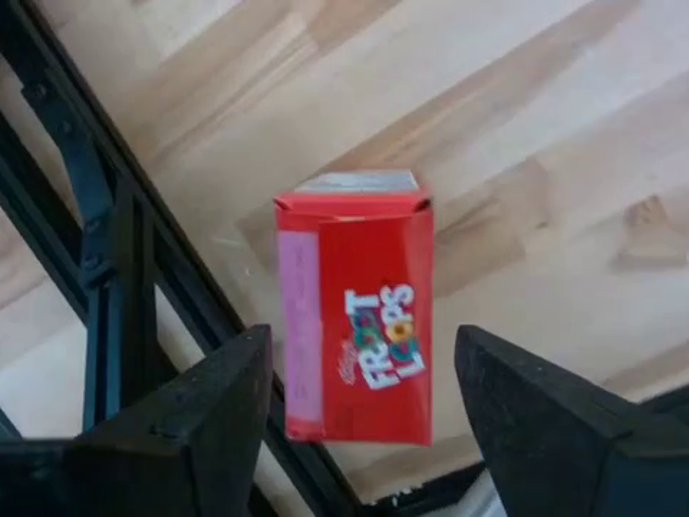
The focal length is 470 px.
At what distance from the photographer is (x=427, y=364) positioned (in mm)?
126

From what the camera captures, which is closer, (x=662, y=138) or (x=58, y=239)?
(x=662, y=138)

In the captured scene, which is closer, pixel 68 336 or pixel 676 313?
pixel 676 313

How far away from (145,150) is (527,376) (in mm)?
232

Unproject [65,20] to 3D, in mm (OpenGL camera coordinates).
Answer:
(-145, 123, -234)

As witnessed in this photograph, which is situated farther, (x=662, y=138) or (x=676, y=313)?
(x=676, y=313)

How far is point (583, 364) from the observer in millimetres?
251

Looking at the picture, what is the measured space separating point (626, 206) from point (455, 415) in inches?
5.59

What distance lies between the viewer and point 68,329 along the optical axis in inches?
11.34

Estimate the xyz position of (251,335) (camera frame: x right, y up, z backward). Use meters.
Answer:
(-0.020, -0.016, -0.097)

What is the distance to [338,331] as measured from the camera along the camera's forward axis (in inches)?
4.93

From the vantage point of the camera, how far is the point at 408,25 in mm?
216

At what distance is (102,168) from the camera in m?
0.22

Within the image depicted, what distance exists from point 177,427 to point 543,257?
217mm

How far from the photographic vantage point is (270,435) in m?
0.27

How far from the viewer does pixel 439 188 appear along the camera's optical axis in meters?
0.23

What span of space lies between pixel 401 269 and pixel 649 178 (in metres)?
0.17

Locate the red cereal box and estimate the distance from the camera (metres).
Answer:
(356, 305), 0.122 metres
